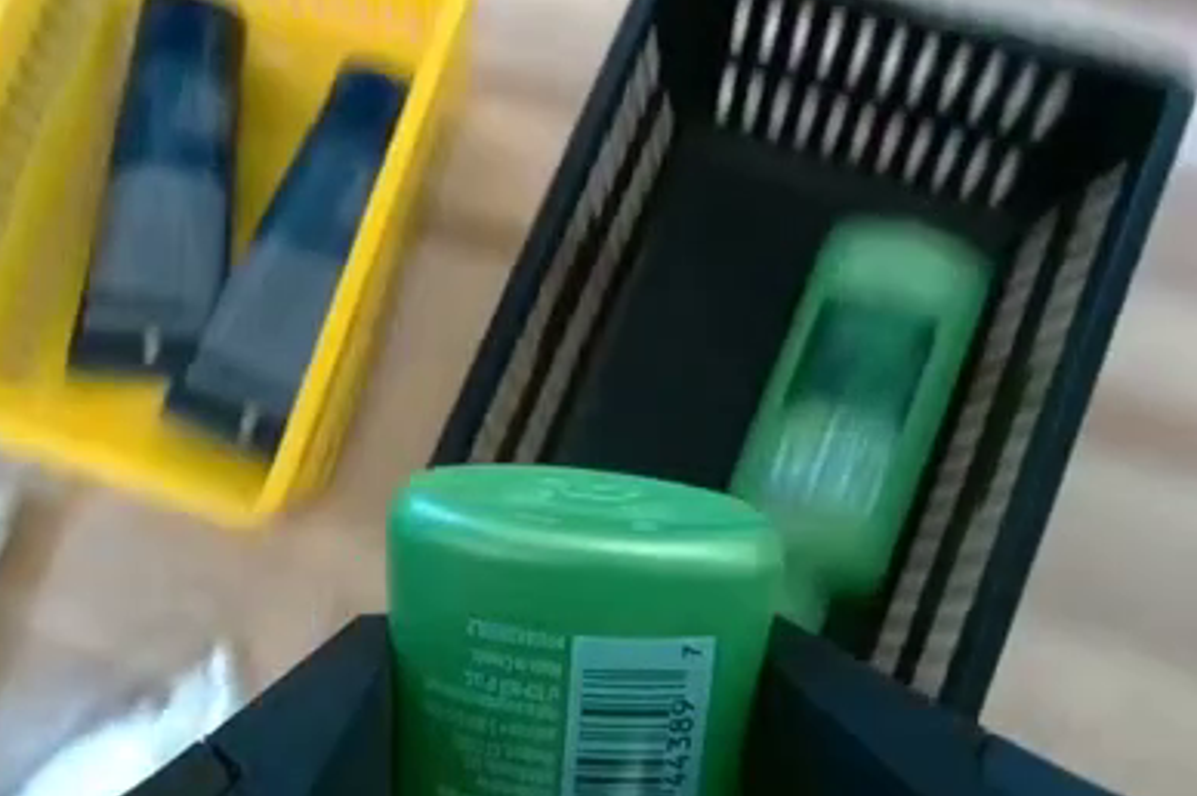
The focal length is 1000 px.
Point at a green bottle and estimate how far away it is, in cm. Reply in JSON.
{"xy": [587, 581], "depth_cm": 8.2}
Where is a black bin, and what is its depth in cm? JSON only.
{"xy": [812, 103], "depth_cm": 23.6}
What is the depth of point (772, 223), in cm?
25.3
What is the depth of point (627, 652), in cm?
8.3
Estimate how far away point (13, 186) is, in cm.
25.2
